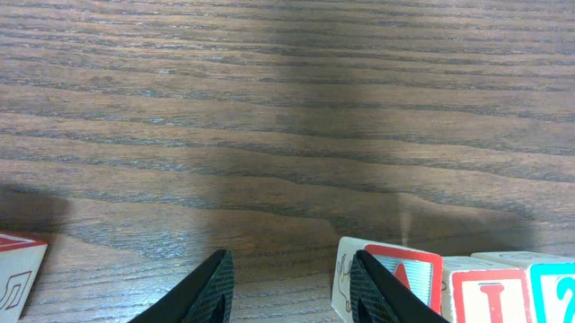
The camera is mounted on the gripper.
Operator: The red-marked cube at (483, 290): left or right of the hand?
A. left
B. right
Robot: B
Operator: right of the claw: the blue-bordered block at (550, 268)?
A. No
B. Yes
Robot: B
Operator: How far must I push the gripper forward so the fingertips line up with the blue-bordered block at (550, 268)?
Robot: 7mm
